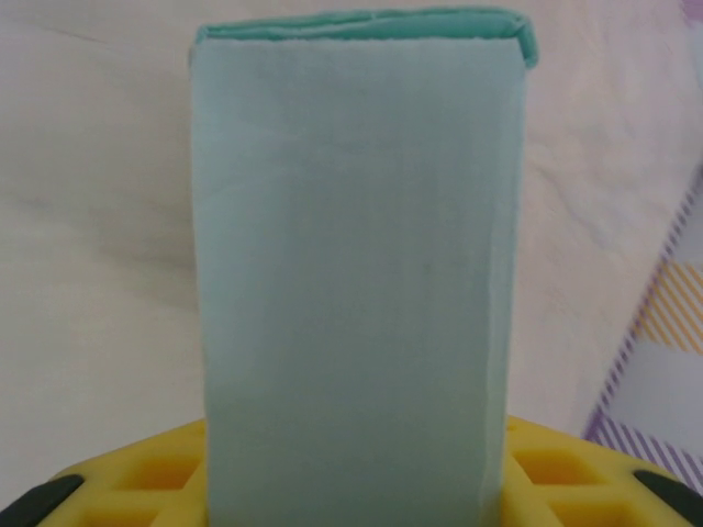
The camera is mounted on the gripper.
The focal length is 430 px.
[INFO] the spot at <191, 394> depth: 14.8 cm
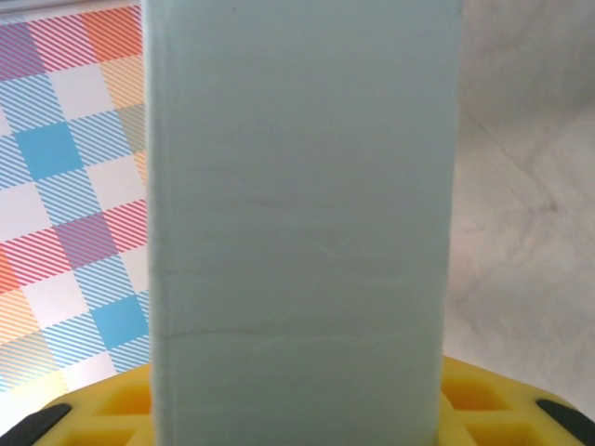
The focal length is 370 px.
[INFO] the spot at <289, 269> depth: 5.1 cm
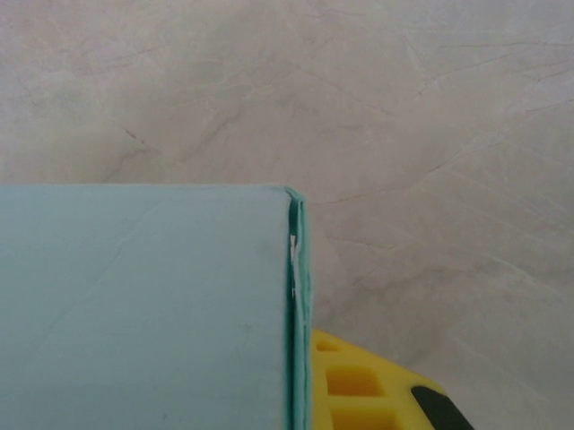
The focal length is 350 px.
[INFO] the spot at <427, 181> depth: 14.8 cm
